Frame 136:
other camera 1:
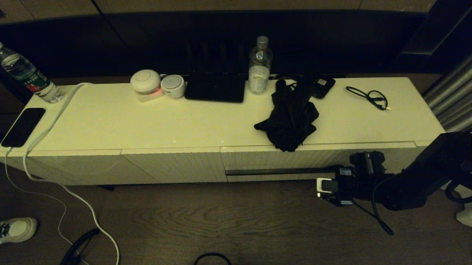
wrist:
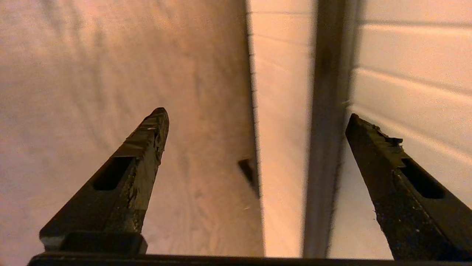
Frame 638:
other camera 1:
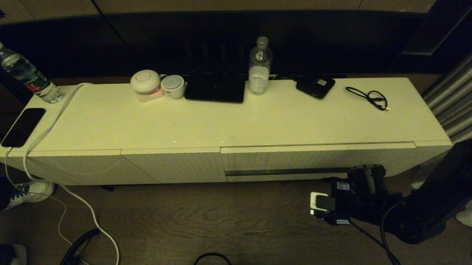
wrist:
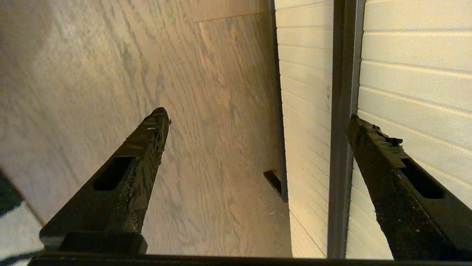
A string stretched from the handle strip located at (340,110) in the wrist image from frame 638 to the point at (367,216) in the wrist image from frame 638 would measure 11.1 centimetres.
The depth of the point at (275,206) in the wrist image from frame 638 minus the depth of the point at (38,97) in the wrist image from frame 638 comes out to 25.4 centimetres.
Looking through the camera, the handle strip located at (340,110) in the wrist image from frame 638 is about 21.6 centimetres away.
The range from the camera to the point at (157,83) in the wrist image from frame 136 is 36.3 centimetres.
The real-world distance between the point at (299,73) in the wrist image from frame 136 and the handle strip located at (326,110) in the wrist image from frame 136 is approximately 5.3 centimetres.
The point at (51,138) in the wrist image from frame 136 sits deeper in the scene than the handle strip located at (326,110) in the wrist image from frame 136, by 20.1 centimetres.
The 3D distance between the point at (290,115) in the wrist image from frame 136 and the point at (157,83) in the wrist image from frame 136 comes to 23.4 centimetres.
